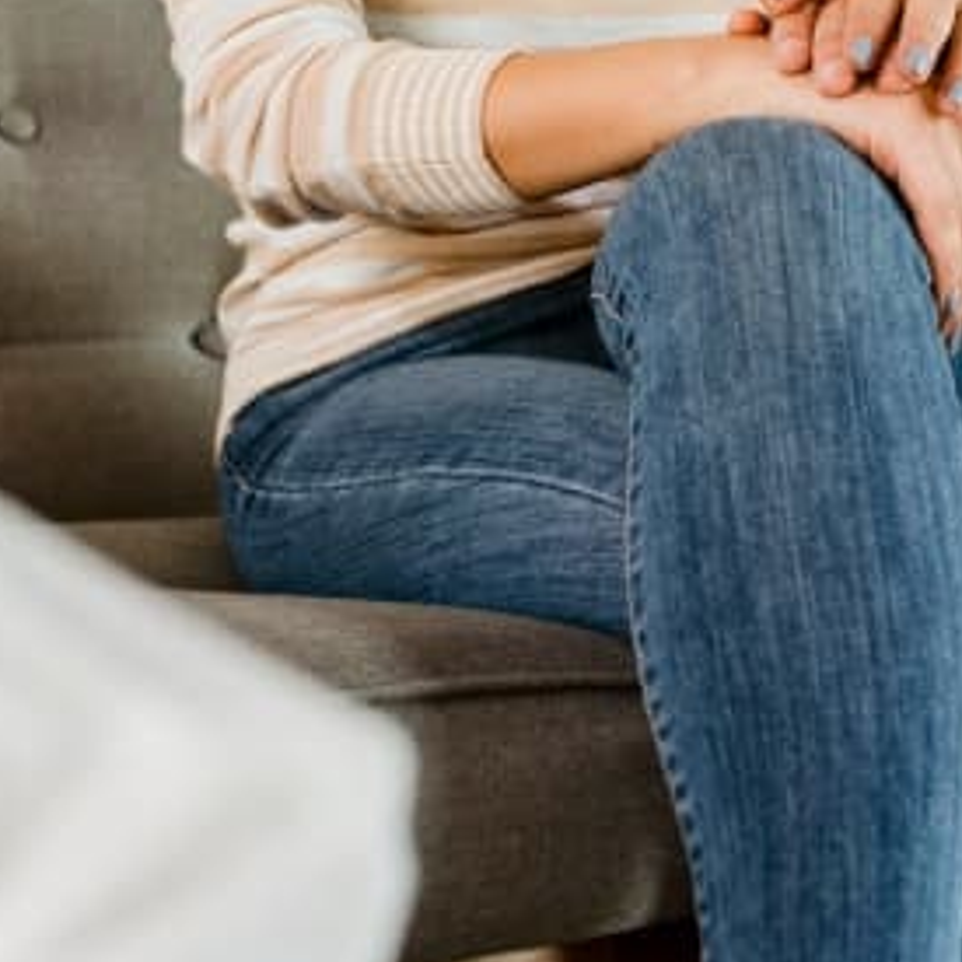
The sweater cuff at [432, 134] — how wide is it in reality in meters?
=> 0.09 m
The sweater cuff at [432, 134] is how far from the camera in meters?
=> 1.93 m
